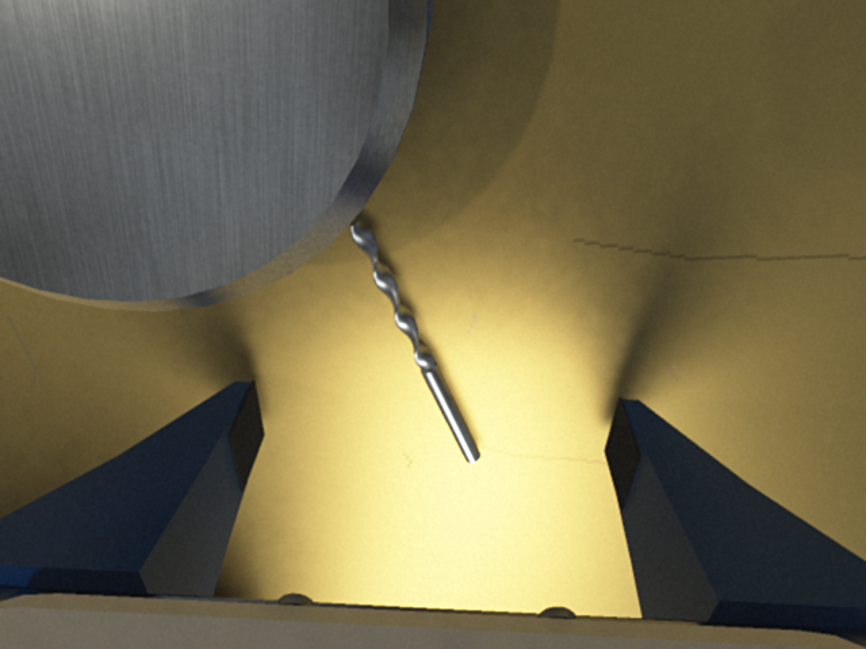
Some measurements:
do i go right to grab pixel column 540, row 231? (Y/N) Y
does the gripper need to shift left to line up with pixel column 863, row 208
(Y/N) N
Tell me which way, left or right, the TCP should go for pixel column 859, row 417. right
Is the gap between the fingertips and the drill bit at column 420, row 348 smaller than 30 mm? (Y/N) Y
